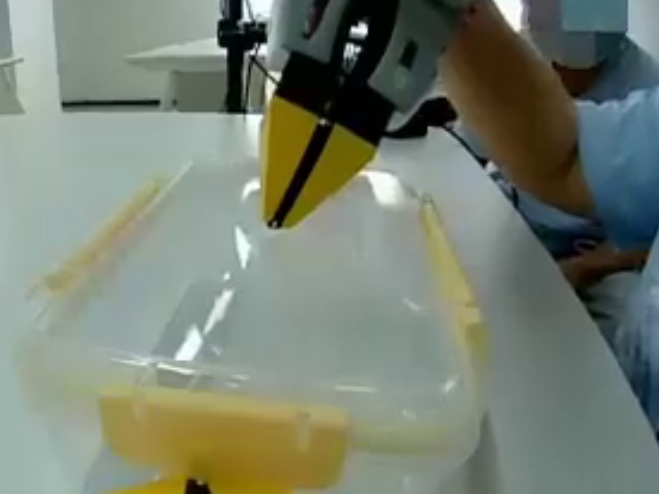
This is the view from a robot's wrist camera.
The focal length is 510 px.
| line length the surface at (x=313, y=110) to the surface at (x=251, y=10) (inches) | 28.4 |
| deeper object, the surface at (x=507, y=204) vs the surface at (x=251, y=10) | surface at (x=251, y=10) |
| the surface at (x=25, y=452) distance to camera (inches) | 6.7 |
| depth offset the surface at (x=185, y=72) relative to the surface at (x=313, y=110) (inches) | 81.4 |
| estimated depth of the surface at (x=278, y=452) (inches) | 4.2 |
